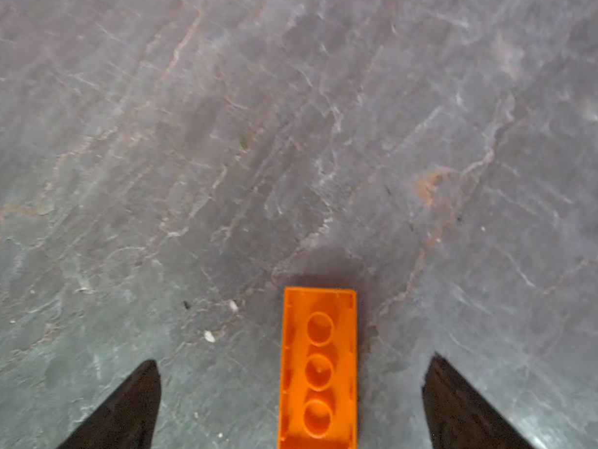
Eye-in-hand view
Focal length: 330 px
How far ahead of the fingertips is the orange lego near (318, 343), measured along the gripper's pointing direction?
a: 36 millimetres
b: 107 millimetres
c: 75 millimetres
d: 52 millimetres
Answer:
a
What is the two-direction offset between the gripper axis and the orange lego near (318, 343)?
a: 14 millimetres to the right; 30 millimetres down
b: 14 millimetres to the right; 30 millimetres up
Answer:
a
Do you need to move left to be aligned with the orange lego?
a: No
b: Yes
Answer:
a
